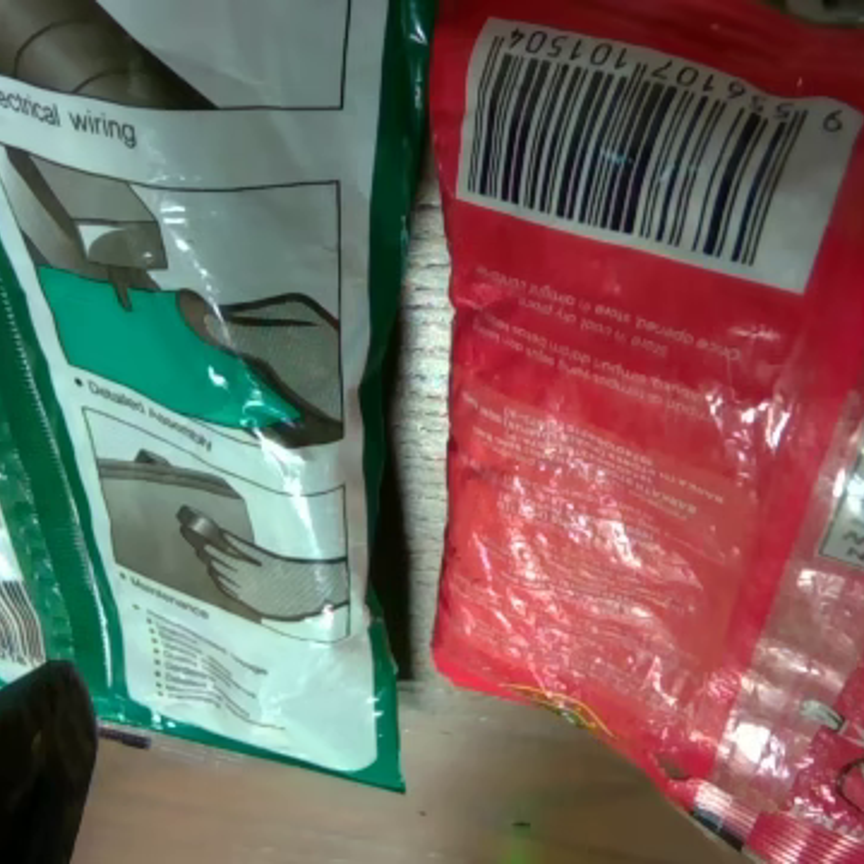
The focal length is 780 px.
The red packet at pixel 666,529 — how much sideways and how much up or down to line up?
right 0.028 m, up 0.014 m

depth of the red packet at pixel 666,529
0.108 m

